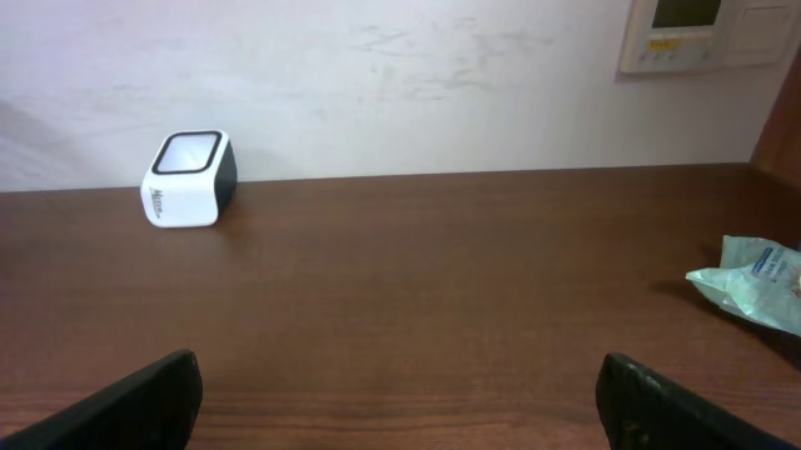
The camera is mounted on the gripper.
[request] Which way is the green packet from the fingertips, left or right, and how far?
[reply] Right by 28.5 centimetres.
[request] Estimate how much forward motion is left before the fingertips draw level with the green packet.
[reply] 20.4 centimetres.
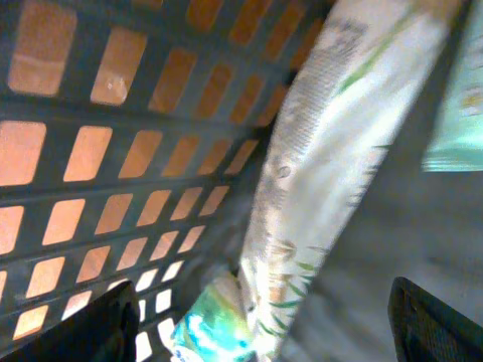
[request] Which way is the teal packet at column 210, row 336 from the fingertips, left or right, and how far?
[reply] Left by 3.6 centimetres.
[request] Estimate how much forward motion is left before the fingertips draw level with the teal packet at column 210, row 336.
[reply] 7.5 centimetres.
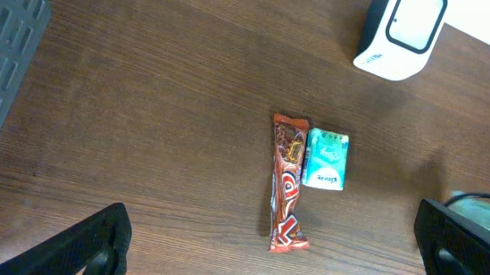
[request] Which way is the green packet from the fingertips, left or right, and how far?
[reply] Right by 7.1 centimetres.
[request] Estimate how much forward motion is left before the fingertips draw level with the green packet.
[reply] 25.5 centimetres.
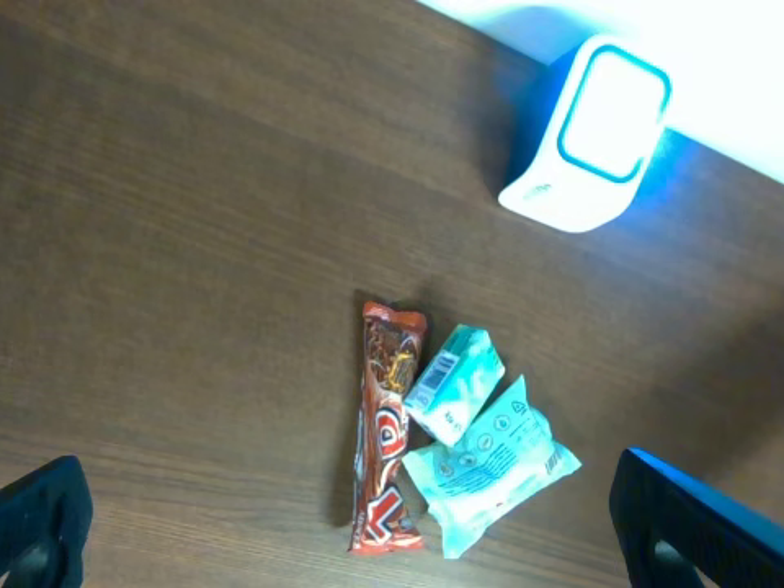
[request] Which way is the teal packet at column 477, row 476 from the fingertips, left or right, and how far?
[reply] Right by 8.7 centimetres.
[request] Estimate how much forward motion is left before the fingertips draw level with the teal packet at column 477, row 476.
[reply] 21.0 centimetres.
